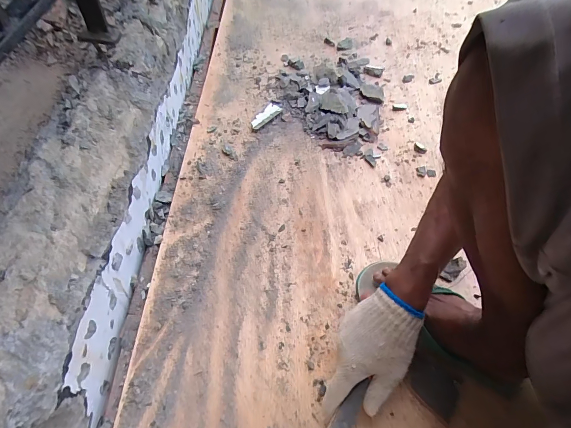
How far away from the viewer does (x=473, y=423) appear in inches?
18.10

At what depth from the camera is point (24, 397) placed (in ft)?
1.138

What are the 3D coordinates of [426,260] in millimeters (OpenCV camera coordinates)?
(173, 57, 410)

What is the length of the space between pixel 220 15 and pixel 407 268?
0.952 m

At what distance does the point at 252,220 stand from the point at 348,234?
18.2 cm

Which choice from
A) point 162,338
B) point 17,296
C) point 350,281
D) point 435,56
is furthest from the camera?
point 435,56

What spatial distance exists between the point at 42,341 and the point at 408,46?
1.140 meters

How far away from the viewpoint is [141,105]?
620 mm

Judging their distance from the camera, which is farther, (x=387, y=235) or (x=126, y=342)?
(x=387, y=235)

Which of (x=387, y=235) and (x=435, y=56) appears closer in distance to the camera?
(x=387, y=235)

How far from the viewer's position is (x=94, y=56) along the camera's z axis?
612 mm

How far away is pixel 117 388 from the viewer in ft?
1.545

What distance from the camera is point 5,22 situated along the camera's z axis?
14.18 inches

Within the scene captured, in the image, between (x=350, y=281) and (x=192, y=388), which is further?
(x=350, y=281)

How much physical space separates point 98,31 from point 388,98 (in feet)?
2.182

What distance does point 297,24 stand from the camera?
1.018m

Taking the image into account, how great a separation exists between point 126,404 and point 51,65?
2.057 ft

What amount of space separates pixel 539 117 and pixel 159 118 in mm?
640

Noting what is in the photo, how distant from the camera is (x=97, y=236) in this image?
47.7 centimetres

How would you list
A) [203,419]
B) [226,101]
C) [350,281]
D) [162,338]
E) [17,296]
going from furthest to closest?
[226,101]
[350,281]
[162,338]
[203,419]
[17,296]

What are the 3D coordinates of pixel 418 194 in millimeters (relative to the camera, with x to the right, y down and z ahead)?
(274, -41, 689)

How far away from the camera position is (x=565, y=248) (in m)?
0.192

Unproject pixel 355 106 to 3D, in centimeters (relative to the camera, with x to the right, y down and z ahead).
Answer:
(17.3, -26.5, 82.3)
